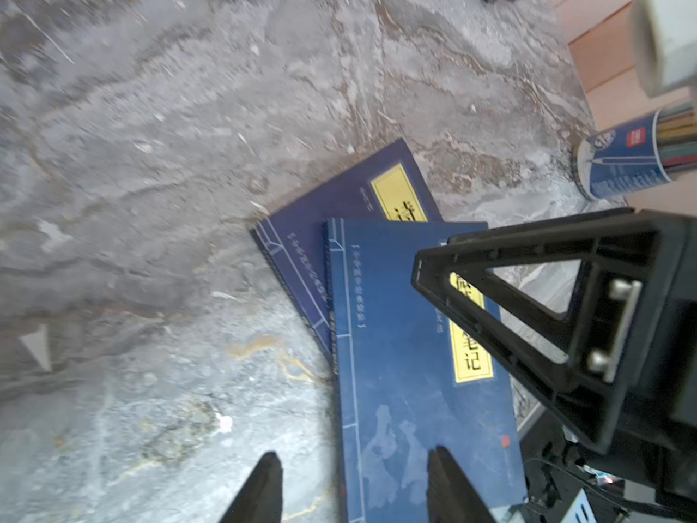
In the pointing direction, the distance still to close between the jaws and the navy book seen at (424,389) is 11.4 cm.
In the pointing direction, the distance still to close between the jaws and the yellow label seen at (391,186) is 18.6 cm.
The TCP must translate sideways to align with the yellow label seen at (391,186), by 2.5 cm to the right.
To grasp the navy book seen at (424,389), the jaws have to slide right.
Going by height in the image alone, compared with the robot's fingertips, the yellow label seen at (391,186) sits higher.
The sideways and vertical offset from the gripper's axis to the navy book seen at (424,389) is 4.5 cm to the right and 9.2 cm down.
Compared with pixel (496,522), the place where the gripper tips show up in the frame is higher.
